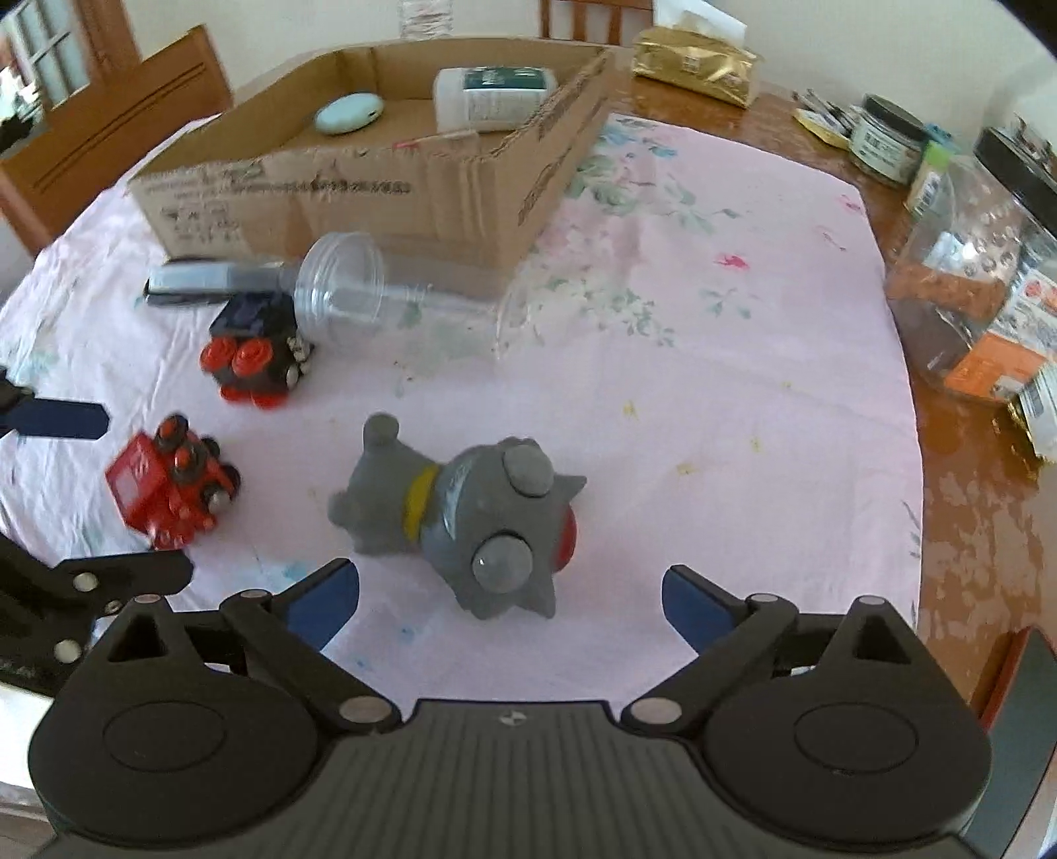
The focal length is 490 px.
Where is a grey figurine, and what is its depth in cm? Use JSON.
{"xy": [489, 517], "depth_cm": 13.5}
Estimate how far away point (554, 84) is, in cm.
26.2
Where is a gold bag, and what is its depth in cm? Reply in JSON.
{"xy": [710, 67], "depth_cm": 35.4}
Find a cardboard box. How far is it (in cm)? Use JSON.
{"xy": [255, 183], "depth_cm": 18.9}
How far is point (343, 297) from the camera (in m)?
0.185
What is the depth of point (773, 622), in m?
0.078
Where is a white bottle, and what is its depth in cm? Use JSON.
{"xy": [486, 96], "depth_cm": 26.3}
